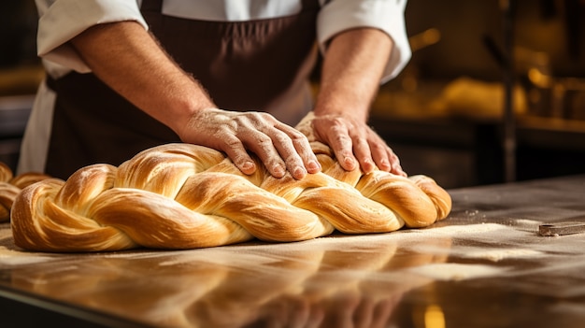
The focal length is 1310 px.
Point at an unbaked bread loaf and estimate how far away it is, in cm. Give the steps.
Location: (213, 202)
Edge pixels: (15, 209), (449, 198)
Apparent size = √((449 - 15)² + (209 - 198)²) = 434 px
Real size ≈ 55.0 cm
Distance from the camera = focal length · real size / apparent size = 1310 · 55.0 / 434 = 166.0 cm
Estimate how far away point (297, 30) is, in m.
2.295
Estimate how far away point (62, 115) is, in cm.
228.1
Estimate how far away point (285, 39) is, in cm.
227.6
